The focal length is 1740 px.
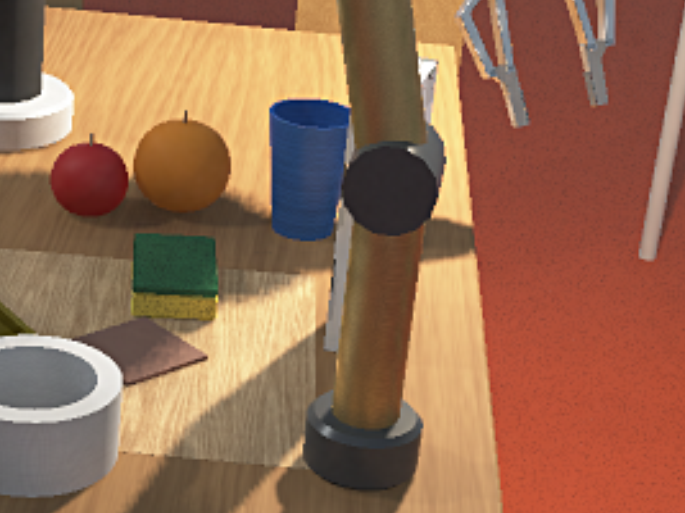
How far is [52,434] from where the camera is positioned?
95.5cm

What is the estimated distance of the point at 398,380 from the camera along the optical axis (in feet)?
3.297

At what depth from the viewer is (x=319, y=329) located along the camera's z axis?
119.7 cm

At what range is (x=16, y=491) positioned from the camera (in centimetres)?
96.6

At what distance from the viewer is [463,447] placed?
1.073 meters

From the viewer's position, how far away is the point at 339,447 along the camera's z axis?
39.41 inches
